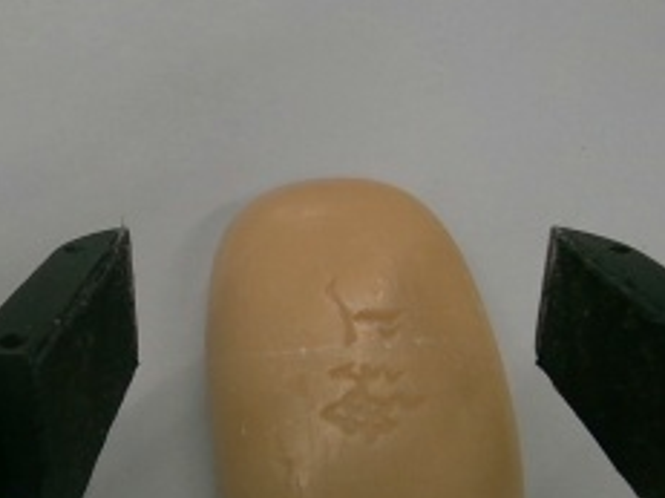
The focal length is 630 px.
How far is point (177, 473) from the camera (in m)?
0.127
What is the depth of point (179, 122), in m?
0.171
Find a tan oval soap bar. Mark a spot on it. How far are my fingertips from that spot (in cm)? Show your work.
Where the fingertips would meet: at (324, 275), depth: about 11.4 cm
Tan oval soap bar: at (367, 427), depth: about 10.9 cm
Ahead = object depth - fingertip depth = 10.9 - 11.4 = -0.5 cm
Right of the fingertips: about 0.7 cm
Down from the fingertips: about 2.6 cm
Straight-line distance = sqrt(ahead^2 + right^2 + down^2) = sqrt((-0.5)^2 + 0.7^2 + 2.6^2) = 2.7 cm
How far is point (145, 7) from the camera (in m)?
0.192
